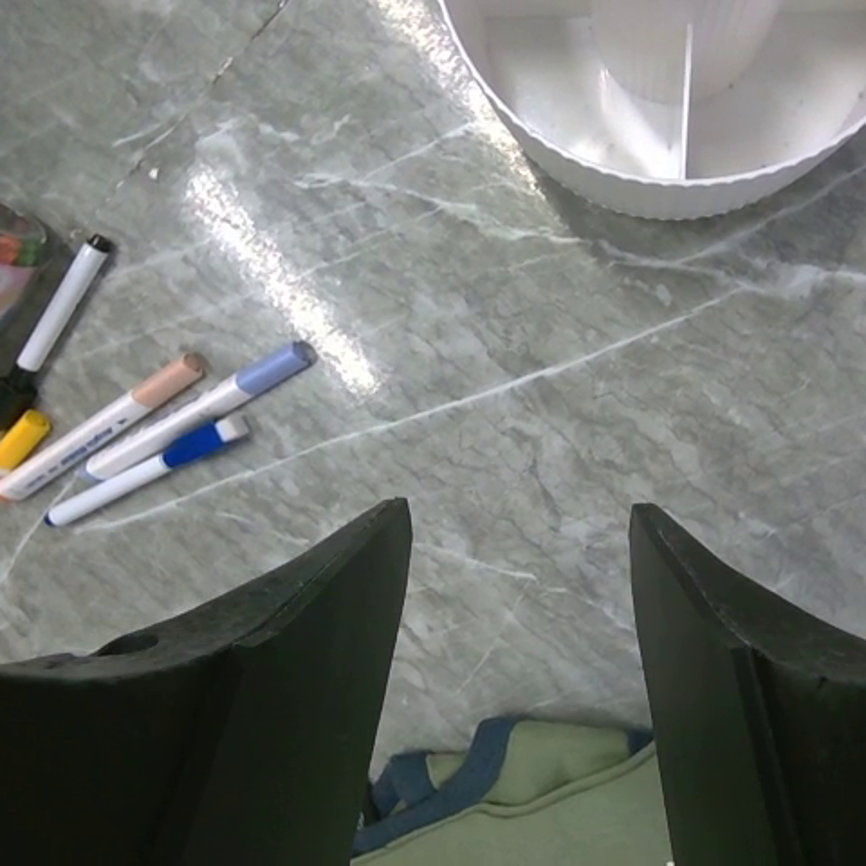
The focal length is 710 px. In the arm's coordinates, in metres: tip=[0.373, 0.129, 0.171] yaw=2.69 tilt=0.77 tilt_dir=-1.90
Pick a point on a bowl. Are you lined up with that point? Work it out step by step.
Bowl: at (668, 109)
Spot straight below the gripper: (575, 432)
Error right in the image ≈ 0.036 m
Error up in the image ≈ 0.125 m
Image right, in the arm's axes = (cos(yaw), sin(yaw)) = (cos(2.69), sin(2.69)) = (-0.900, 0.436)
Image up, in the arm's axes = (-sin(yaw), cos(yaw)) = (-0.436, -0.900)
Move = error right * image right + error up * image up = 0.036 * (-0.900, 0.436) + 0.125 * (-0.436, -0.900) = (-0.087, -0.097) m
Goal = tip + move = (0.373, 0.129) + (-0.087, -0.097) = (0.286, 0.032) m
Distance to move = sqrt((-0.087)^2 + (-0.097)^2) = 0.130 m
Lined up (within 0.02 m)? 0.130 >= 0.02, so no
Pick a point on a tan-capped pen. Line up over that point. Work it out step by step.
Tan-capped pen: at (175, 377)
Spot straight below the gripper: (575, 432)
Error right in the image ≈ -0.178 m
Error up in the image ≈ 0.023 m
Image right, in the arm's axes = (cos(yaw), sin(yaw)) = (cos(2.69), sin(2.69)) = (-0.900, 0.436)
Image up, in the arm's axes = (-sin(yaw), cos(yaw)) = (-0.436, -0.900)
Move = error right * image right + error up * image up = -0.178 * (-0.900, 0.436) + 0.023 * (-0.436, -0.900) = (0.150, -0.098) m
Goal = tip + move = (0.373, 0.129) + (0.150, -0.098) = (0.523, 0.031) m
Distance to move = sqrt(0.150^2 + (-0.098)^2) = 0.179 m
Lined up already (within 0.02 m)? 0.179 >= 0.02, so no
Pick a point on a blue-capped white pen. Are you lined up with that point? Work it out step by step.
Blue-capped white pen: at (211, 437)
Spot straight below the gripper: (575, 432)
Error right in the image ≈ -0.160 m
Error up in the image ≈ -0.004 m
Image right, in the arm's axes = (cos(yaw), sin(yaw)) = (cos(2.69), sin(2.69)) = (-0.900, 0.436)
Image up, in the arm's axes = (-sin(yaw), cos(yaw)) = (-0.436, -0.900)
Move = error right * image right + error up * image up = -0.160 * (-0.900, 0.436) + (-0.004) * (-0.436, -0.900) = (0.146, -0.066) m
Goal = tip + move = (0.373, 0.129) + (0.146, -0.066) = (0.519, 0.063) m
Distance to move = sqrt(0.146^2 + (-0.066)^2) = 0.160 m
Lined up (within 0.02 m)? 0.160 >= 0.02, so no
